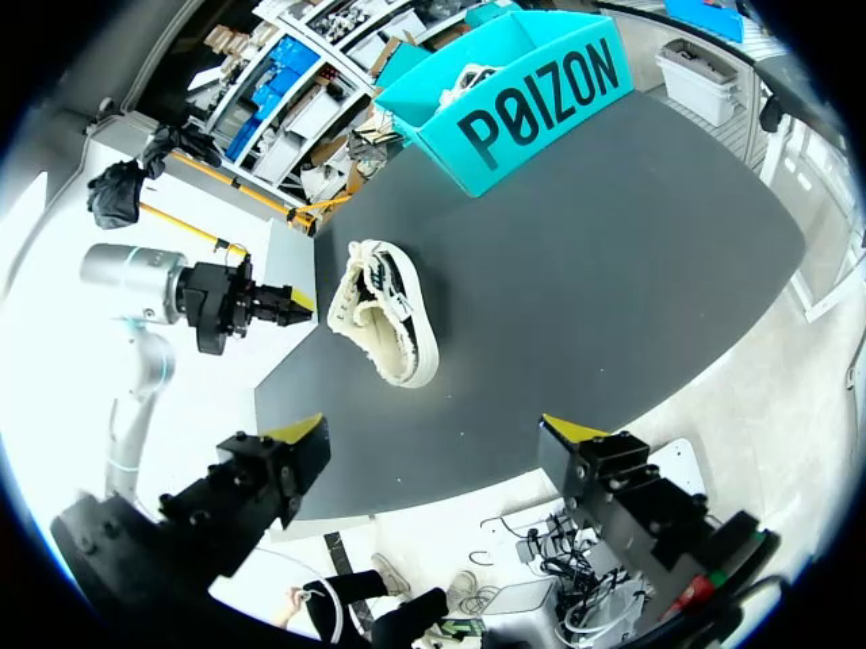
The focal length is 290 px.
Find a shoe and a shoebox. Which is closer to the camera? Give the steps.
Shoe: pixel (379, 310), depth: about 37.9 cm
Shoebox: pixel (529, 114), depth: about 30.7 cm
Compare the depths: 30.7 < 37.9
Answer: shoebox
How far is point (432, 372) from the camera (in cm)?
36.4
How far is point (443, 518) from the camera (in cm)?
105.8
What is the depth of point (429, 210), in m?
0.472
